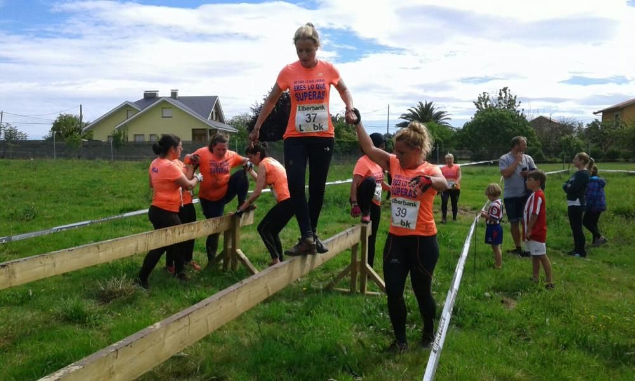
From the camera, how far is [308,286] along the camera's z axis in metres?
6.55

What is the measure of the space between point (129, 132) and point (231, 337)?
4767cm

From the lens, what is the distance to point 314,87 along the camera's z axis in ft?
14.7

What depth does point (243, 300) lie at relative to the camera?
143 inches

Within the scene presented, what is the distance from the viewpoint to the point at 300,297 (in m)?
6.11

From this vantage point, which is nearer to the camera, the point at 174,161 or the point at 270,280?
the point at 270,280

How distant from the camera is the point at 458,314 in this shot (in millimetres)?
5566

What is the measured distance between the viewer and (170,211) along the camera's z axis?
636cm

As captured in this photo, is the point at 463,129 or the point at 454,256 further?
the point at 463,129

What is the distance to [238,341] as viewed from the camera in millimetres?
4684

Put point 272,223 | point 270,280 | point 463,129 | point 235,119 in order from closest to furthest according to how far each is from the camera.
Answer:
point 270,280
point 272,223
point 463,129
point 235,119

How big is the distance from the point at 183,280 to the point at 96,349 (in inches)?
86.5

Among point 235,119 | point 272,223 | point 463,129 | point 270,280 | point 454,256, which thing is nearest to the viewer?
point 270,280

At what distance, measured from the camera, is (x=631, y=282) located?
7422 mm

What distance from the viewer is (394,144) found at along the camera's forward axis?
4359mm

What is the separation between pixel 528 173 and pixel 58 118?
2332 inches

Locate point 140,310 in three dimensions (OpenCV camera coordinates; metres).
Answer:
(-1.86, 1.25, 5.48)

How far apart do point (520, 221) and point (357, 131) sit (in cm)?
578

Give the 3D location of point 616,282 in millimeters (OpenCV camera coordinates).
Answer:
(4213, 1303, 7383)

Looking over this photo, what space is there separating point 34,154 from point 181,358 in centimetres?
3606

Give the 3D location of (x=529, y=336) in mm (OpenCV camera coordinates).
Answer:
(2056, 1415, 5082)

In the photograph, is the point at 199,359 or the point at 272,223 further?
the point at 272,223

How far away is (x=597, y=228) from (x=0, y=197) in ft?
43.9
